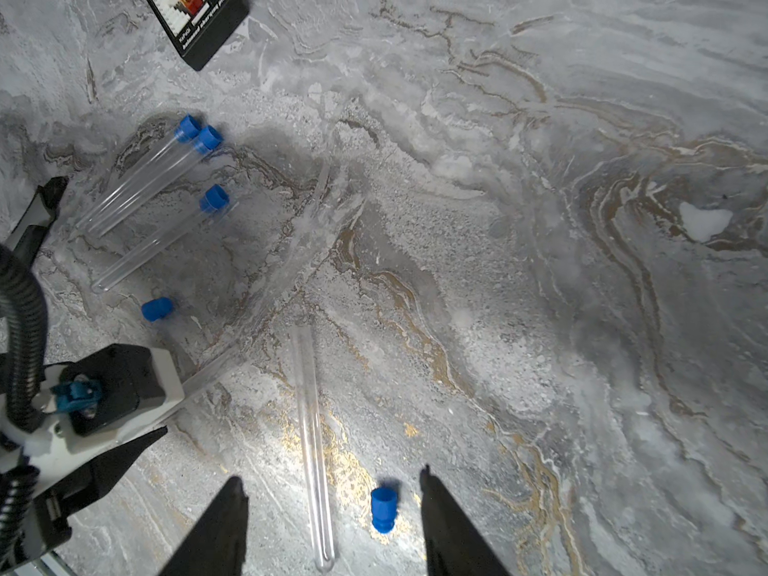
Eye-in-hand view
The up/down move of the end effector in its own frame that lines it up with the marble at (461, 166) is 6.2 centimetres up.
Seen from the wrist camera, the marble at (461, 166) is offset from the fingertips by 7.8 centimetres to the right.
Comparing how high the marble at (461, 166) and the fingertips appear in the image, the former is higher.
